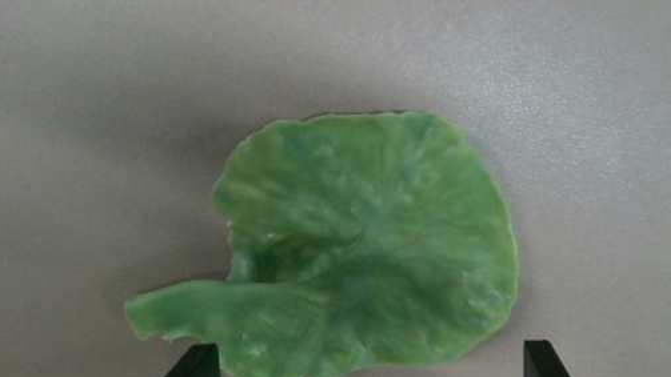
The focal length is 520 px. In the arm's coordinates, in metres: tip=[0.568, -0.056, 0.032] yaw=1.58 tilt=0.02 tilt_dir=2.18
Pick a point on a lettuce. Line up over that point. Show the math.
Lettuce: pixel (364, 267)
Spot straight below the gripper: (376, 309)
Gap right in the image ≈ -0.005 m
Gap up in the image ≈ 0.016 m
Image right, in the arm's axes = (cos(yaw), sin(yaw)) = (cos(1.58), sin(1.58)) = (-0.009, 1.000)
Image up, in the arm's axes = (-sin(yaw), cos(yaw)) = (-1.000, -0.009)
Move = gap right × image right + gap up × image up = -0.005 × (-0.009, 1.000) + 0.016 × (-1.000, -0.009) = (-0.016, -0.005) m
Goal = tip + move = (0.568, -0.056) + (-0.016, -0.005) = (0.552, -0.061) m
Length of the move = √((-0.016)² + (-0.005)²) = 0.017 m
Already lined up (within 0.02 m)? 0.017 < 0.02, so yes
